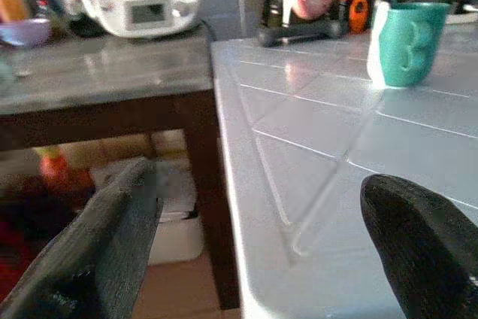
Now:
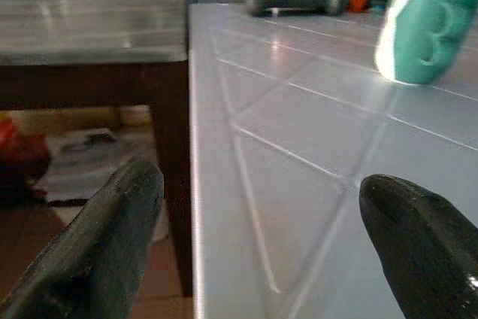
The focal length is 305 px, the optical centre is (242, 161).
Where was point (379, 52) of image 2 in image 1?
[370, 64]
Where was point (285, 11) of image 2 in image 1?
[293, 40]
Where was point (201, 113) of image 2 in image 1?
[229, 125]
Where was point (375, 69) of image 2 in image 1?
[368, 78]
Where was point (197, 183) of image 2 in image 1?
[230, 170]
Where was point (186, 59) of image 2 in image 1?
[212, 88]
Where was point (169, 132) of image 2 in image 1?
[201, 151]
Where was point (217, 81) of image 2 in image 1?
[239, 101]
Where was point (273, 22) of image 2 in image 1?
[283, 50]
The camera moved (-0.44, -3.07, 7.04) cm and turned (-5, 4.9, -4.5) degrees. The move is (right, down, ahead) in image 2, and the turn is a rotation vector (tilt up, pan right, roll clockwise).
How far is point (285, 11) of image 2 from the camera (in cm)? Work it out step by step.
Match in image 1: (293, 40)
Lens distortion: small
Corrected for the turn = (293, 40) rotated by (5, -4.9, 4.5) degrees = (279, 13)
Parallax in x = 279 − 285 = -6 px, too small to triangulate
Estimated depth ≈ 56.4 cm
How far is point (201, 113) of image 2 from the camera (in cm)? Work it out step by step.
Match in image 1: (229, 125)
Lens distortion: small
Corrected for the turn = (229, 125) rotated by (5, -4.9, 4.5) degrees = (206, 95)
Parallax in y = 95 − 113 = -18 px
Pixels from centre = 95 − 161 = -66 px
Depth = (focal length × move down − pixels from centre × move ahead) ÷ parallax = (305 × (-3.07) − (-66) × 7.04) ÷ (-18) = (-936.35 − (-464.64)) ÷ (-18) = -471.71 ÷ (-18) = 26.2 cm
